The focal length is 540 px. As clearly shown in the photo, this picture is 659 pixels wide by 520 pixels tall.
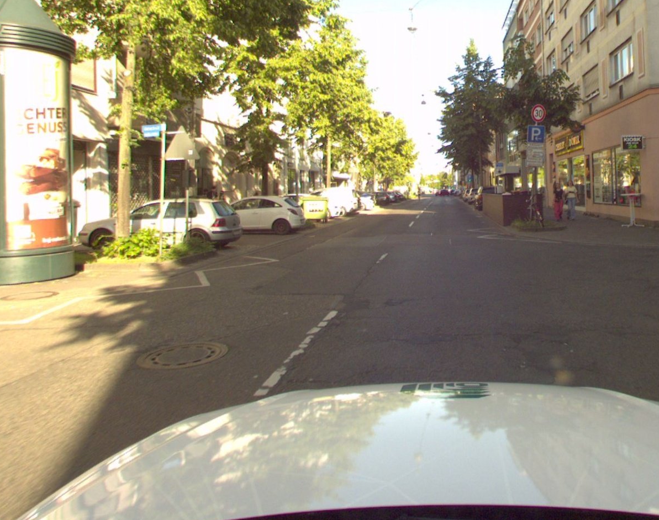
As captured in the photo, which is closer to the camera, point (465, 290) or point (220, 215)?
point (465, 290)

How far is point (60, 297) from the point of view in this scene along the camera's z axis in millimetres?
9506

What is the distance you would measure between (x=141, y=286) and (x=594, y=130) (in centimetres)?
1924

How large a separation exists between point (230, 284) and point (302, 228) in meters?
11.4

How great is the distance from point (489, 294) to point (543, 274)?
213 cm

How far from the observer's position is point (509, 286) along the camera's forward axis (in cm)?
822

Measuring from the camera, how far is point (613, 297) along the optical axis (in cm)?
698

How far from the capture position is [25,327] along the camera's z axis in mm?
7388

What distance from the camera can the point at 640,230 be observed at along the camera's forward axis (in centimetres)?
1553

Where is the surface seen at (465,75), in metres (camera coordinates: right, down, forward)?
(11.32, -15.04, 41.70)

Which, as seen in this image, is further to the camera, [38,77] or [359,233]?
[359,233]

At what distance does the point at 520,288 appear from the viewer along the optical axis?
7967 mm

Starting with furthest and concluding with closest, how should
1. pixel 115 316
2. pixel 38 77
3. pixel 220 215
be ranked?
pixel 220 215
pixel 38 77
pixel 115 316

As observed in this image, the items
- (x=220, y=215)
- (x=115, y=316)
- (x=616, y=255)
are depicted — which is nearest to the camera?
(x=115, y=316)

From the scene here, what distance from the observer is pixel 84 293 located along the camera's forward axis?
9769 millimetres

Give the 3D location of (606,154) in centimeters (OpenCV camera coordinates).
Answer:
(1136, -415, 1996)

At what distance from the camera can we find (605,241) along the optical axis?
1401 cm

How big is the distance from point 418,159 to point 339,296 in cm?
7122

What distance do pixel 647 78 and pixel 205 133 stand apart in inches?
863

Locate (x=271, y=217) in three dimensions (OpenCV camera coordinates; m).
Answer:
(-1.96, -1.60, 20.62)

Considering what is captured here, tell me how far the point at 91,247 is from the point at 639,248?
562 inches

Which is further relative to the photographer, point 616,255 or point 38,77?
point 616,255

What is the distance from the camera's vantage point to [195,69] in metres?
11.0
